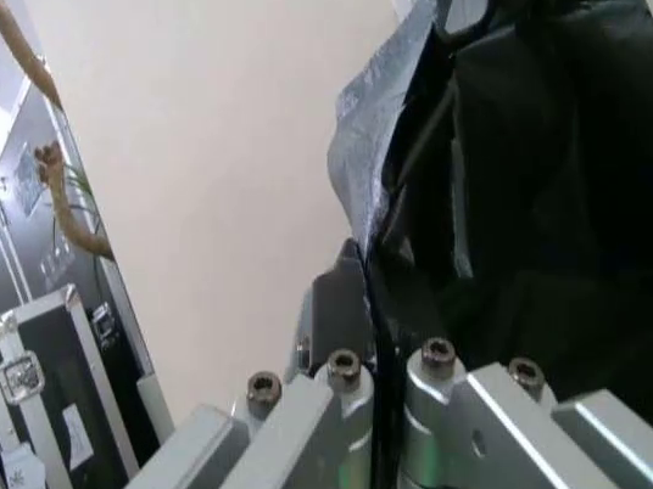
1. Compare the depth of the spot at pixel <336, 229> and the spot at pixel <71, 462>. Which is farther? Reply in plain English.
In this photo, of the spot at pixel <336, 229> and the spot at pixel <71, 462>, the more distant one is the spot at pixel <71, 462>.
2. How far does the camera sit from the spot at pixel <48, 331>? Reply in plain English.
The spot at pixel <48, 331> is at a depth of 94.7 centimetres.
3. So how far away from us is the spot at pixel <241, 155> in this picture? Reply in plain English.
The spot at pixel <241, 155> has a depth from the camera of 47.4 centimetres.
4. Is the spot at pixel <247, 297> more in the foreground than the spot at pixel <7, 453>?
Yes
5. Depth of the spot at pixel <254, 86> from the viewer? Reply in plain English.
The distance from the camera to the spot at pixel <254, 86> is 44.4 centimetres.
